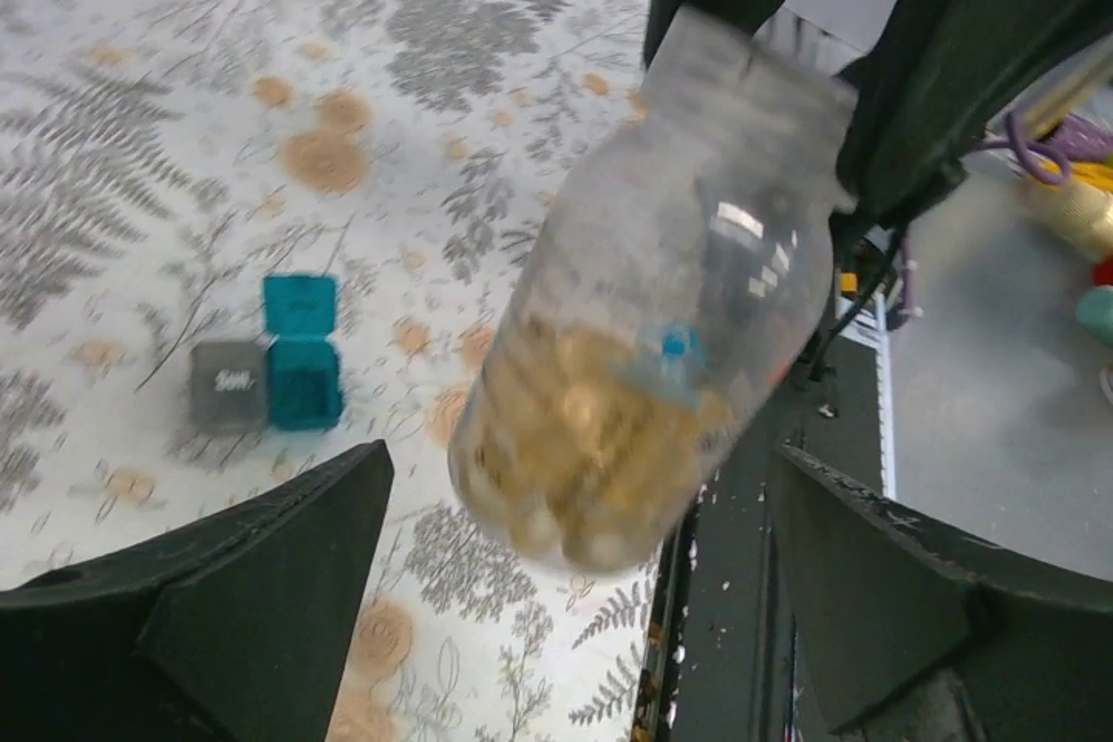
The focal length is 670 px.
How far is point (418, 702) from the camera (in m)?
0.261
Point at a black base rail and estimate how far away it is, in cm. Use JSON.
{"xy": [747, 588], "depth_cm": 33.6}
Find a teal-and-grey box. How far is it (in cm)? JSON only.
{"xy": [266, 371], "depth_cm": 27.8}
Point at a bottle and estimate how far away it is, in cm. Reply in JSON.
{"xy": [637, 294], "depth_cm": 9.8}
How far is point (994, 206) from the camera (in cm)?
60.6
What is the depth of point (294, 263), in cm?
33.1
